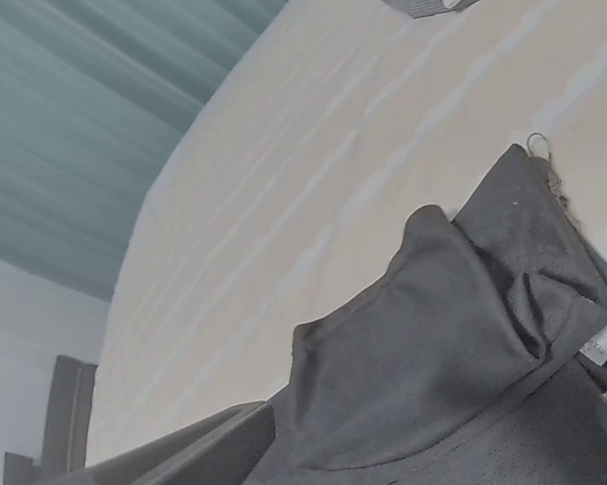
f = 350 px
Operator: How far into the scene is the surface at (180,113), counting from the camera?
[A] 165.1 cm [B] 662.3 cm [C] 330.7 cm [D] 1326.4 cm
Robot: [A] 165.1 cm
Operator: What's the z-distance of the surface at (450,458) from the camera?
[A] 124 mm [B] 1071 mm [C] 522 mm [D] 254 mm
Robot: [A] 124 mm
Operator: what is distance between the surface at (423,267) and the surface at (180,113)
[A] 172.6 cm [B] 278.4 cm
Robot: [A] 172.6 cm
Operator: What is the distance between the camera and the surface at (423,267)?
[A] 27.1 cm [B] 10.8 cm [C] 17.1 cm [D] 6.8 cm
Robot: [C] 17.1 cm
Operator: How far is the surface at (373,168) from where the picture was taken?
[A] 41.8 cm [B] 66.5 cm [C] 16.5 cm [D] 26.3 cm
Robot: [D] 26.3 cm
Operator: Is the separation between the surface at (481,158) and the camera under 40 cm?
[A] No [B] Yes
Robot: [B] Yes
